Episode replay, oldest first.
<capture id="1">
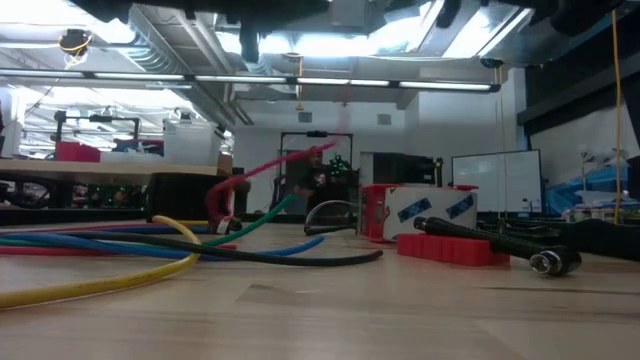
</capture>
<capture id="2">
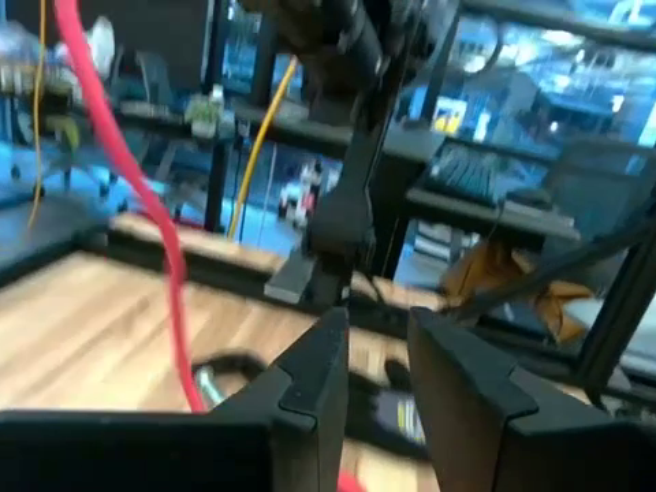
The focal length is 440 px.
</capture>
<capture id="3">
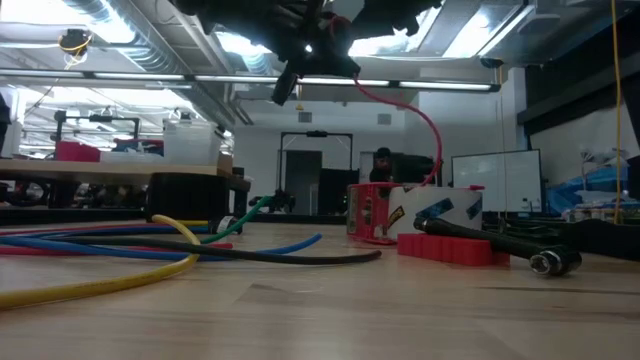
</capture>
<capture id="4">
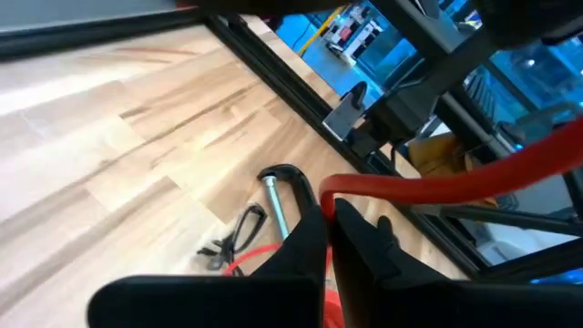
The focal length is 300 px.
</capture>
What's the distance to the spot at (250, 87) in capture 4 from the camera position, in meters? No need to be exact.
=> 0.5
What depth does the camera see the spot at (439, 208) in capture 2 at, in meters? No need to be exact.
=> 0.9
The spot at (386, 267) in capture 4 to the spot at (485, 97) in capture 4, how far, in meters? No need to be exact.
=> 1.0
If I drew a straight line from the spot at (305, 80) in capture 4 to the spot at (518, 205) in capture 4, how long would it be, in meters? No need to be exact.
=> 1.0
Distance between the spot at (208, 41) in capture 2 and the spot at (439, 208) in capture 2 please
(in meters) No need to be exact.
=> 2.7
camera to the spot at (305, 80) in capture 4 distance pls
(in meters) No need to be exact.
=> 0.6
